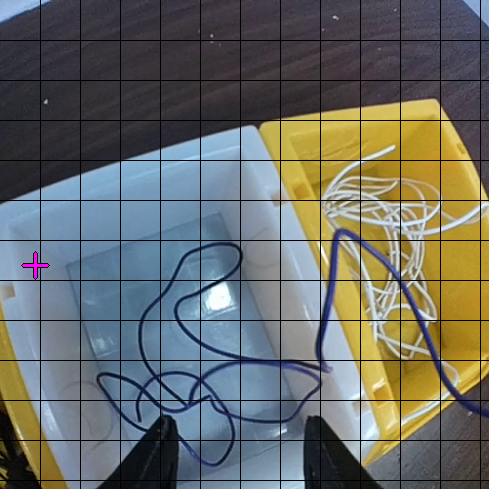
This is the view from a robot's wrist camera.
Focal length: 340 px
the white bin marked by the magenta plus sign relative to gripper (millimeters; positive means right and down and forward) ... [-89, -28, +54]
